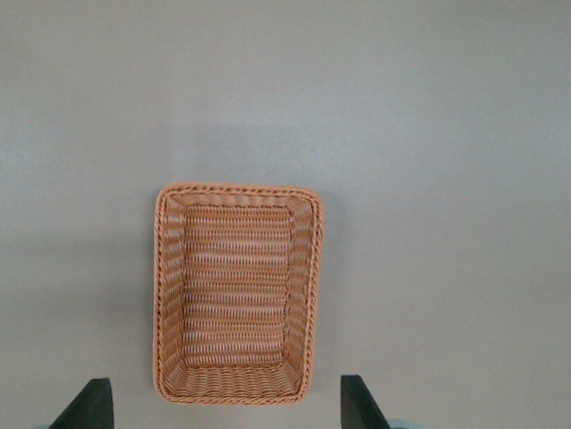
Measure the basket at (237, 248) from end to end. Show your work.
Real size ≈ 34.0 cm
Endpoints: (236, 403), (239, 186)
Size in the image = √((239 − 236)² + (403 − 186)²) = 217 px
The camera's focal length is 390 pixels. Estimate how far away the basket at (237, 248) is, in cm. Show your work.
Distance from the camera = focal length × real size / size in the image = 390 × 34.0 / 217 = 61.1 cm
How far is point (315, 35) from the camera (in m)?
0.584
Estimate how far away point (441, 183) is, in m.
0.624
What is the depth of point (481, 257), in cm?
64.5
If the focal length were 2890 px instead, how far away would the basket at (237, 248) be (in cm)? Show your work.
Distance from the camera = focal length × real size / size in the image = 2890 × 34.0 / 217 = 452.8 cm
